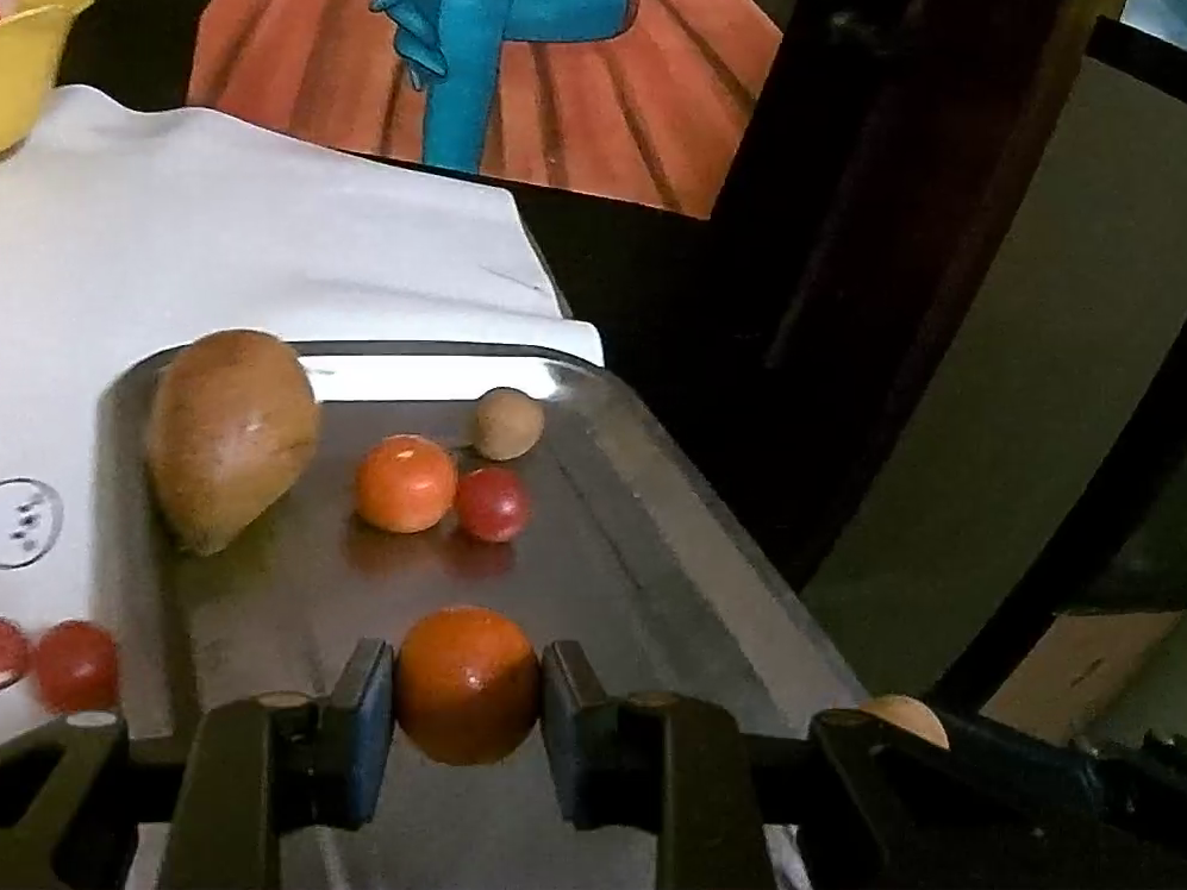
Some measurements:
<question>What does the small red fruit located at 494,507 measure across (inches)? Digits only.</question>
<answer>0.9</answer>
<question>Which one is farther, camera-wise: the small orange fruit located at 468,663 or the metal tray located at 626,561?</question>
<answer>metal tray</answer>
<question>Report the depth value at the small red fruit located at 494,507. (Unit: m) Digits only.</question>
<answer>0.280</answer>
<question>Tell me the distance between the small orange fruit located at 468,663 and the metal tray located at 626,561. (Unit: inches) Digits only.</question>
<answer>6.6</answer>
